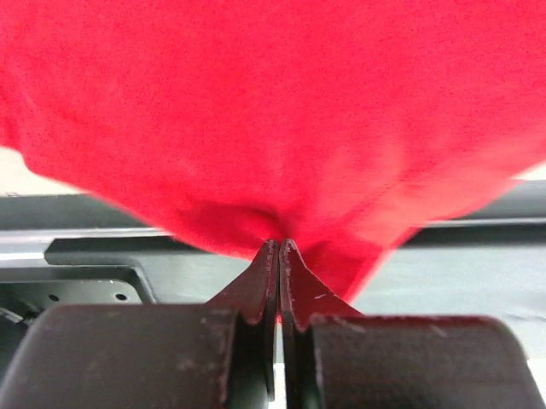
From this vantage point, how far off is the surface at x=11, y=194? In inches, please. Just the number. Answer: 6.2
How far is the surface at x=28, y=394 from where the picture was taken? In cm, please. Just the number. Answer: 2.9
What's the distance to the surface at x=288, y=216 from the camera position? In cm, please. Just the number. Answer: 15.3
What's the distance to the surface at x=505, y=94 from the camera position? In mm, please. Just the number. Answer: 119
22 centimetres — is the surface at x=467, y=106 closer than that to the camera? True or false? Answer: true
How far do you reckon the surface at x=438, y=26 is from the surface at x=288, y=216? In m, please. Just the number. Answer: 0.092
